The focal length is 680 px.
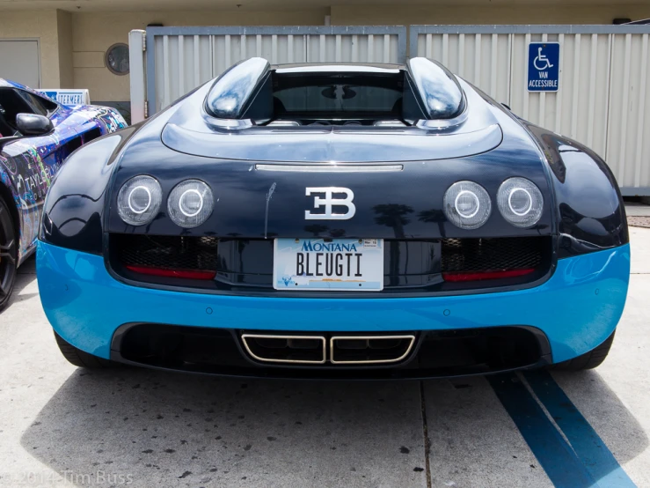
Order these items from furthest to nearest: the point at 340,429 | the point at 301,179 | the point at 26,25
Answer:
the point at 26,25 > the point at 340,429 > the point at 301,179

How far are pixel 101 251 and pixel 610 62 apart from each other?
7.41 m

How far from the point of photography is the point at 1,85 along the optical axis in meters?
4.45

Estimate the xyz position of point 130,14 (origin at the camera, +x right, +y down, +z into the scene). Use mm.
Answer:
(-4374, -5156, 15312)

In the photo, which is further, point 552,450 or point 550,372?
point 550,372

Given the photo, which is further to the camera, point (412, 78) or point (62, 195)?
point (412, 78)

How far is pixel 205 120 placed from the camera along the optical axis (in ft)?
7.82

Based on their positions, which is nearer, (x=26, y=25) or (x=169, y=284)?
(x=169, y=284)

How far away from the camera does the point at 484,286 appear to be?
189 centimetres

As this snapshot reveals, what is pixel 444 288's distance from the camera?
6.15 ft

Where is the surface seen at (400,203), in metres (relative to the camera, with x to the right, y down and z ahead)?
(0.21, -0.11, 1.86)

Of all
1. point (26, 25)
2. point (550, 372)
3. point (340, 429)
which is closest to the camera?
point (340, 429)

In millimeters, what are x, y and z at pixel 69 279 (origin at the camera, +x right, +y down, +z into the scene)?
(-756, 106, 2016)

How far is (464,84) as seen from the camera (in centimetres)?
279

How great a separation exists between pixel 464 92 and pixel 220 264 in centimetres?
128

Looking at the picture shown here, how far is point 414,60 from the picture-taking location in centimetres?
294

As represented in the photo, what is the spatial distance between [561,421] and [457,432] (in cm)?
37

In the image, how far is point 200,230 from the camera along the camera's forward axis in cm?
188

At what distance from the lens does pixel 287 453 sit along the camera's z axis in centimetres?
207

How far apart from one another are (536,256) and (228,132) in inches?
41.1

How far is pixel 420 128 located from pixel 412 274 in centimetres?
60

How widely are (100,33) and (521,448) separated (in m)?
15.6

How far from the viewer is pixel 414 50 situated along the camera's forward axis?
25.7 feet
